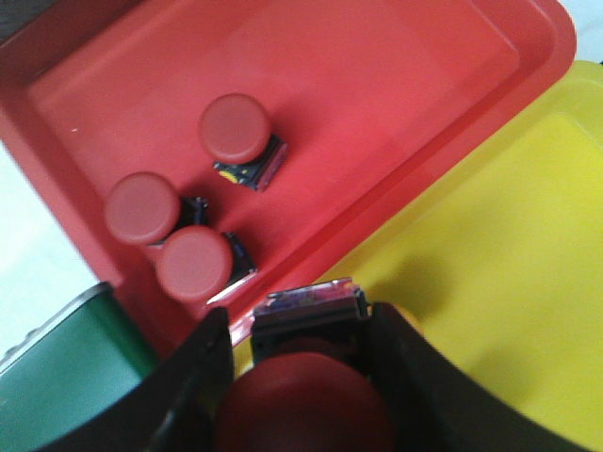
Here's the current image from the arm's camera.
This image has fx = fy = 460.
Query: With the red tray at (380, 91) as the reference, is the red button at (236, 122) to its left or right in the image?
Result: left
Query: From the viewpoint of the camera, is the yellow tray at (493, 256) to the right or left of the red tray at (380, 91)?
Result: right
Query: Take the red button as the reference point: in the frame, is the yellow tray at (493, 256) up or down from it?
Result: down
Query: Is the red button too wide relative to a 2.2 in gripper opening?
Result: no
